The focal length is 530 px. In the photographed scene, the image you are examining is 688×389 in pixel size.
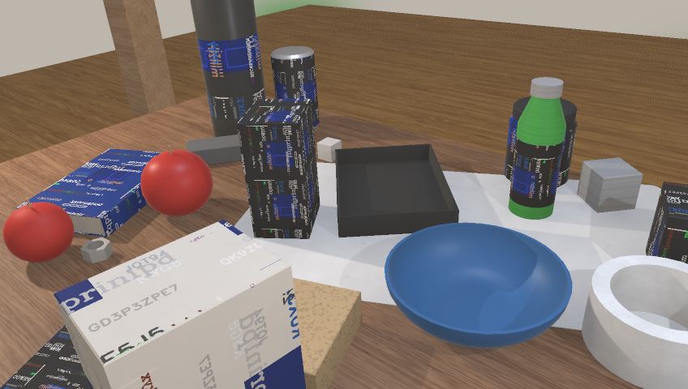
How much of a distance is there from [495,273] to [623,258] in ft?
0.349

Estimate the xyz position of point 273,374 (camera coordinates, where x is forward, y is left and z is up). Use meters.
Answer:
(0.279, 0.037, -0.094)

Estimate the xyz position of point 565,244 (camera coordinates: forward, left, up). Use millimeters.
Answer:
(539, -223, -50)

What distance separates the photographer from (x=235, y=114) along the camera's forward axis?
0.794m

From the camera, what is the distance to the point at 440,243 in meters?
0.505

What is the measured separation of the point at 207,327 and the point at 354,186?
17.24 inches

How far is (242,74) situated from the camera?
770 mm

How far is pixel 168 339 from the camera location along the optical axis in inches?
8.91

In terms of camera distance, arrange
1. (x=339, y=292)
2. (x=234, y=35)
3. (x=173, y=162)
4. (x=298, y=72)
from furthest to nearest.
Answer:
(x=298, y=72), (x=234, y=35), (x=173, y=162), (x=339, y=292)

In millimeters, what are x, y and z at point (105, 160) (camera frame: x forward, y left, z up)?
(723, 323, 47)

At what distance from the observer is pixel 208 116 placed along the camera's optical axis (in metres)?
0.932

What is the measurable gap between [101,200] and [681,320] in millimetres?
593

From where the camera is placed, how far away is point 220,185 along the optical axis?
696 millimetres

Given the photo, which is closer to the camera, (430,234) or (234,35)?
(430,234)

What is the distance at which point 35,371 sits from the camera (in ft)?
1.221

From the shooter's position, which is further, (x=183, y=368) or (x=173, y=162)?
(x=173, y=162)

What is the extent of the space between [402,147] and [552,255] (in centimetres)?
30.0

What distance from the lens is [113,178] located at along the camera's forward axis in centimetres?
67.0

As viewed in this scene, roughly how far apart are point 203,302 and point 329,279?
0.274m

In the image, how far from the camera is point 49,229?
534 millimetres

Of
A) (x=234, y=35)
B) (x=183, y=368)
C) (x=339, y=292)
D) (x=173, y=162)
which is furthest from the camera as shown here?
(x=234, y=35)

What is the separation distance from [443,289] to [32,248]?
0.401 m

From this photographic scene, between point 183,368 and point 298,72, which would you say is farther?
point 298,72
